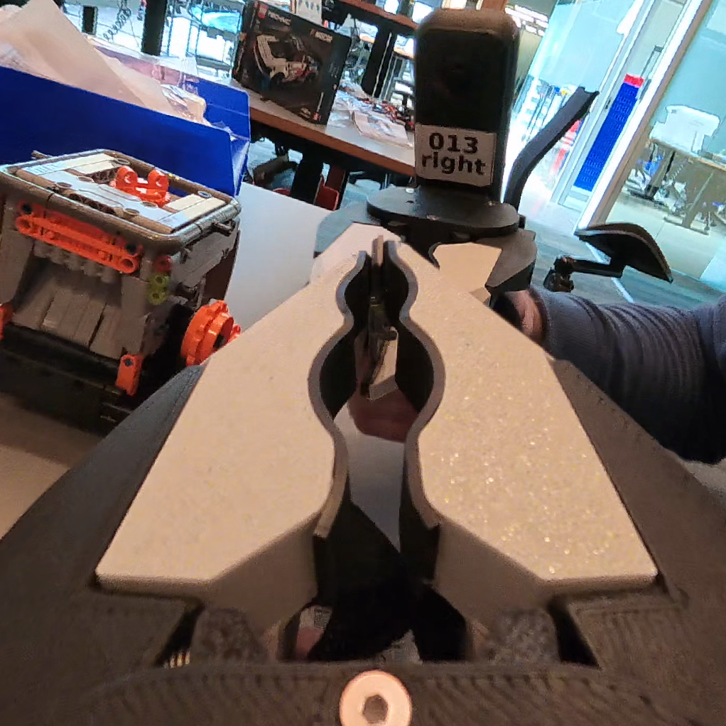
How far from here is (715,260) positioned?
4.202 meters

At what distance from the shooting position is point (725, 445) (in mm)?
419

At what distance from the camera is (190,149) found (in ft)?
1.575

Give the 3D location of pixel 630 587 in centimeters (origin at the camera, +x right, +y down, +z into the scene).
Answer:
(3.0, 2.4, 6.4)

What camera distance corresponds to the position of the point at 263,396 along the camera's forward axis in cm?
9.0

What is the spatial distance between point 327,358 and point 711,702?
0.218 ft

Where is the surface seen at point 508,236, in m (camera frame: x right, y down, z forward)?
(0.064, -0.056, 0.242)

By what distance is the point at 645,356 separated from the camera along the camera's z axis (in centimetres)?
38.5

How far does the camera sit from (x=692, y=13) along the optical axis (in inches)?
138.60

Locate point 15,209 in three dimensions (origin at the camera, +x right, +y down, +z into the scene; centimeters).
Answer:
(-15.1, -6.9, 25.0)

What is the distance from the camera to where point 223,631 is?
6.1 centimetres

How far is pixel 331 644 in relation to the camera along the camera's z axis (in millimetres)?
228

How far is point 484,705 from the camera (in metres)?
0.052
